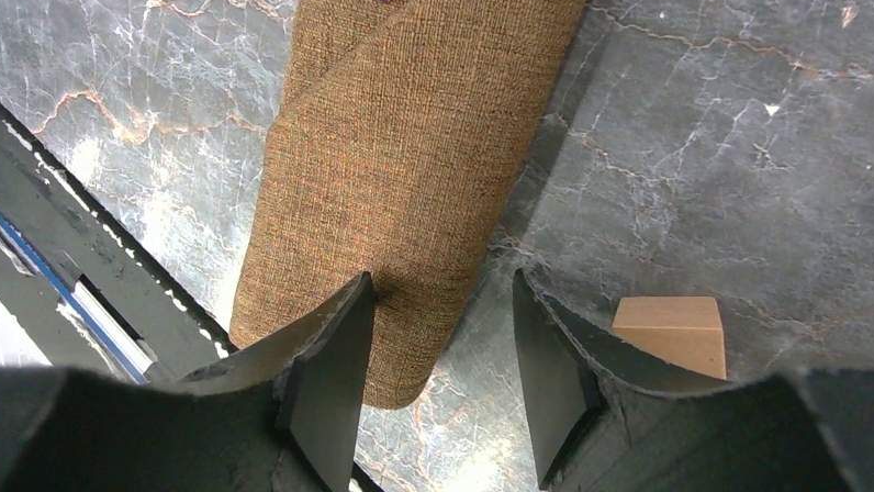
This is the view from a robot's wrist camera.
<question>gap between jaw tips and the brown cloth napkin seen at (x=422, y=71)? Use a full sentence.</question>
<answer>From the fingertips, the distance to the brown cloth napkin seen at (x=422, y=71) comes to 2.5 in.</answer>
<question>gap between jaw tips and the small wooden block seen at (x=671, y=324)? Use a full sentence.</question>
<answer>From the fingertips, the distance to the small wooden block seen at (x=671, y=324) comes to 2.6 in.</answer>
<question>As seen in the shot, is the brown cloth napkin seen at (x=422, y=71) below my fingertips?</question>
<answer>No.</answer>
